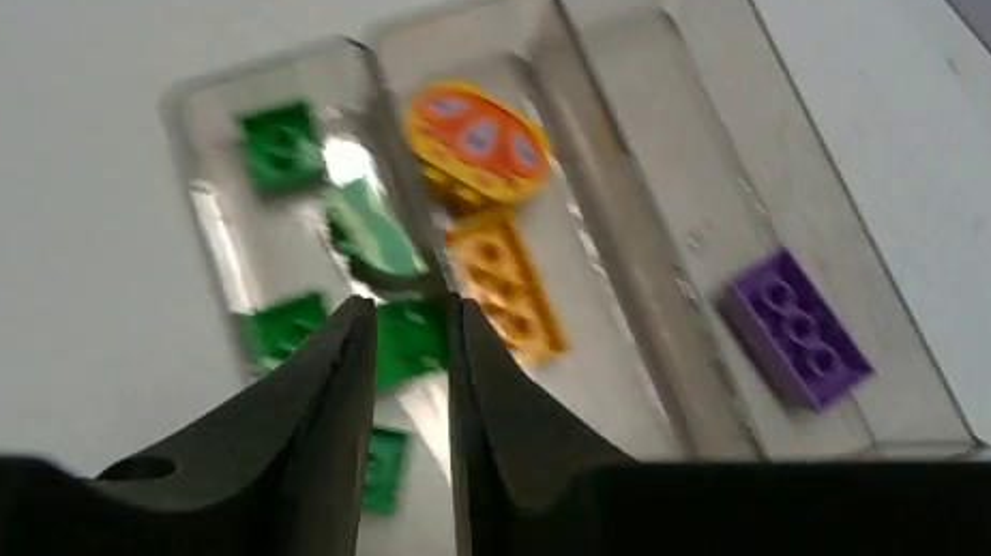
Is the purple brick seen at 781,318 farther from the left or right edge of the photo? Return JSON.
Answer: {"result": "left"}
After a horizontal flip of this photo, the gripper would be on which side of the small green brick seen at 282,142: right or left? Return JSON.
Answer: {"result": "left"}
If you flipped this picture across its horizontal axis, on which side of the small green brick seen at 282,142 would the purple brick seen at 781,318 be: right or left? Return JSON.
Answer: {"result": "right"}
